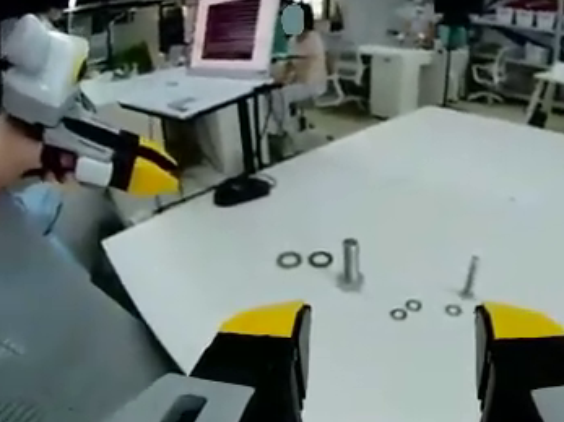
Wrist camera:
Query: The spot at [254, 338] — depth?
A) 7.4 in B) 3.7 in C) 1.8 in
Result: B
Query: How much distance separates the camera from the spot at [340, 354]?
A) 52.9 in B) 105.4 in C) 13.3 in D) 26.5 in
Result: C
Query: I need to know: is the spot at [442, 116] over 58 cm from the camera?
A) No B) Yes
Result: B
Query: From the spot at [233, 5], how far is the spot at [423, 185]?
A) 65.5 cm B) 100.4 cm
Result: A
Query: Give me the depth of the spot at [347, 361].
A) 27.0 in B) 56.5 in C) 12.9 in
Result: C
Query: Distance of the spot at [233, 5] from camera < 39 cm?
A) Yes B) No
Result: B
